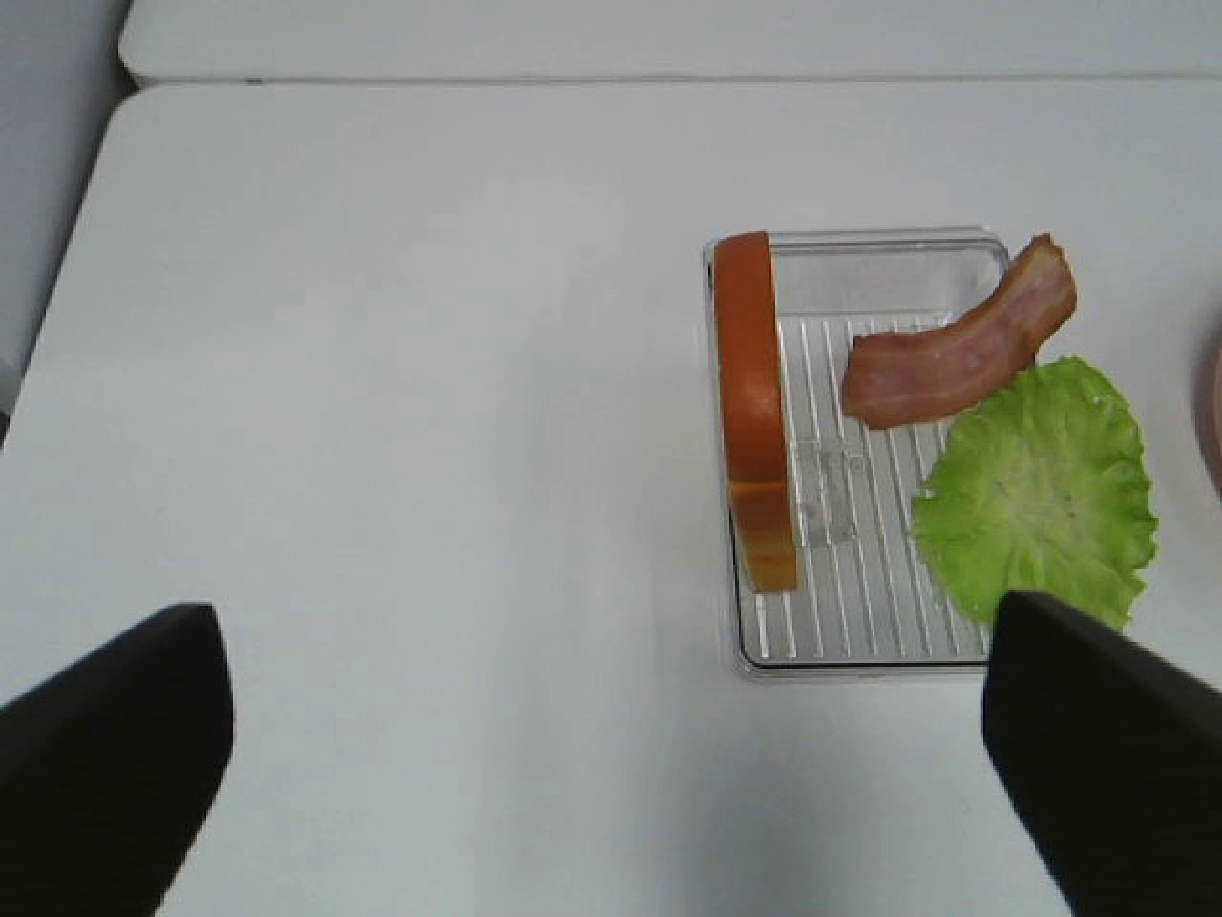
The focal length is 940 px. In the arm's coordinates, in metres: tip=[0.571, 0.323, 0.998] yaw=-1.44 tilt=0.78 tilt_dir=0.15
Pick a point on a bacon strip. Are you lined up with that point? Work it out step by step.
Bacon strip: pixel (930, 373)
Where the gripper would land if it went straight down: (603, 776)
Gap right in the image ≈ 0.148 m
Gap up in the image ≈ 0.174 m
Image right, in the arm's axes = (cos(yaw), sin(yaw)) = (cos(-1.44), sin(-1.44)) = (0.130, -0.991)
Image up, in the arm's axes = (-sin(yaw), cos(yaw)) = (0.991, 0.130)
Move = gap right * image right + gap up * image up = 0.148 * (0.130, -0.991) + 0.174 * (0.991, 0.130) = (0.192, -0.124) m
New position = tip + move = (0.571, 0.323) + (0.192, -0.124) = (0.763, 0.199) m
Distance to move = sqrt(0.192^2 + (-0.124)^2) = 0.229 m
Lined up (within 0.02 m)? 0.229 >= 0.02, so no
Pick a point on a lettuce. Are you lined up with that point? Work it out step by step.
Lettuce: pixel (1033, 501)
Where the gripper would land if it went straight down: (603, 776)
Gap right in the image ≈ 0.171 m
Gap up in the image ≈ 0.104 m
Image right, in the arm's axes = (cos(yaw), sin(yaw)) = (cos(-1.44), sin(-1.44)) = (0.130, -0.991)
Image up, in the arm's axes = (-sin(yaw), cos(yaw)) = (0.991, 0.130)
Move = gap right * image right + gap up * image up = 0.171 * (0.130, -0.991) + 0.104 * (0.991, 0.130) = (0.125, -0.156) m
New position = tip + move = (0.571, 0.323) + (0.125, -0.156) = (0.696, 0.167) m
Distance to move = sqrt(0.125^2 + (-0.156)^2) = 0.200 m
Lined up (within 0.02 m)? 0.200 >= 0.02, so no
